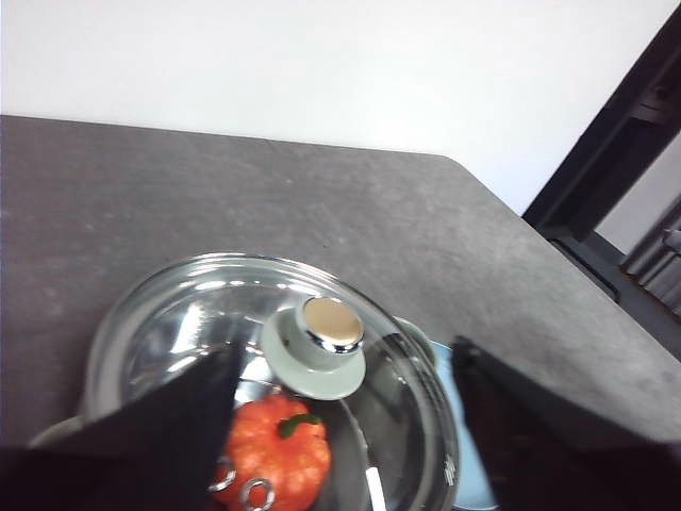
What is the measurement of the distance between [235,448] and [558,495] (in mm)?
225

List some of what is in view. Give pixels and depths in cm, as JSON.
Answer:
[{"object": "pumpkin", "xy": [275, 452], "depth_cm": 27.8}]

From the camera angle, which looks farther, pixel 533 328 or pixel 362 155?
pixel 362 155

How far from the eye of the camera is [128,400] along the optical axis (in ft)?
0.900

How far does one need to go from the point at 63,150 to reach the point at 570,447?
690 millimetres

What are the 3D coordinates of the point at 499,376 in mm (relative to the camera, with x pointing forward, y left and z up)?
(105, -33, -26)

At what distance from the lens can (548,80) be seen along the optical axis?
48.75 inches

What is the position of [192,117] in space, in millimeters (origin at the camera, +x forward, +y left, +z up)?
(772, 249, 221)

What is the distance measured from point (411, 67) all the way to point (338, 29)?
20.9cm

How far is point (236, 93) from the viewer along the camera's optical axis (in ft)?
2.583

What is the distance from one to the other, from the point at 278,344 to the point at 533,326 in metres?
0.587

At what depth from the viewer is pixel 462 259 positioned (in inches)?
33.02

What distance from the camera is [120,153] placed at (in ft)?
2.176

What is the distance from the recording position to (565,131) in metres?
1.465

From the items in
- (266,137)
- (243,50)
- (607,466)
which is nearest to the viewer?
(607,466)

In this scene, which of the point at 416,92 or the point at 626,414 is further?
the point at 416,92

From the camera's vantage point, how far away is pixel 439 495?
0.290 metres

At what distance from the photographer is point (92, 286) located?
47.7 cm
